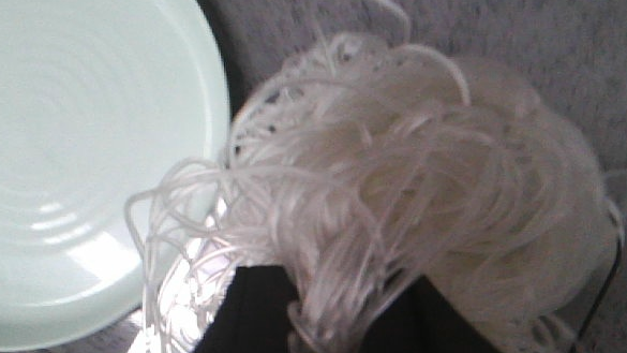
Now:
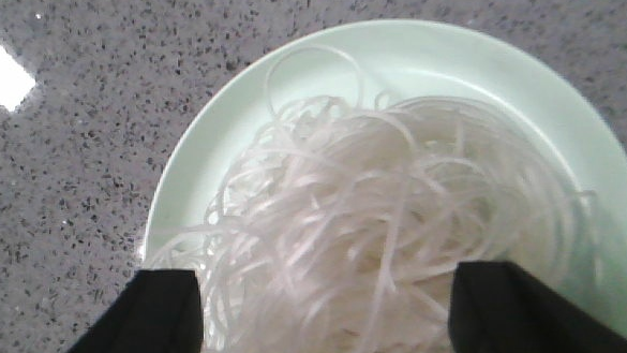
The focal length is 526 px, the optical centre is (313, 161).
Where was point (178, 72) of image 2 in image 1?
out of view
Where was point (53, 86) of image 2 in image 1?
out of view
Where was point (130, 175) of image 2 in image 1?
out of view
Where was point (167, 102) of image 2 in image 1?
out of view
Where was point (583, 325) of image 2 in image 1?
on the gripper
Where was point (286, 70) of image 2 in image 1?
out of view
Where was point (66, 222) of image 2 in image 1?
out of view
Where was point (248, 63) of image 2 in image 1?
out of view
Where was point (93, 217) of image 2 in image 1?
out of view
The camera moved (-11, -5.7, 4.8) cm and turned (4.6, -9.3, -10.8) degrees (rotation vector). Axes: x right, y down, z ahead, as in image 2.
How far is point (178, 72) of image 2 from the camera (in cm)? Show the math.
In image 1: out of view, so can't triangulate
Depth ≈ 24.0 cm
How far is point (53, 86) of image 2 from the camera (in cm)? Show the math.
In image 1: out of view, so can't triangulate
Depth ≈ 24.7 cm
